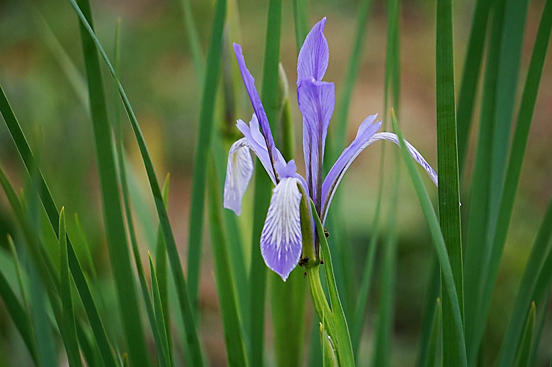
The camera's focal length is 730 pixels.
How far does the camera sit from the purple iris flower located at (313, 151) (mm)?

197 mm

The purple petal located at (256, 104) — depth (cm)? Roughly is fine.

19 cm

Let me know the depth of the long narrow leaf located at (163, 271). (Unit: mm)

225 mm

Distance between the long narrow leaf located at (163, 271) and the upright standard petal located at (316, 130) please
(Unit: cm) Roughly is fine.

7 cm

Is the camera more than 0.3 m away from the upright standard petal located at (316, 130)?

no

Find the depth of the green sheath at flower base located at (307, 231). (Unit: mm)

186 mm

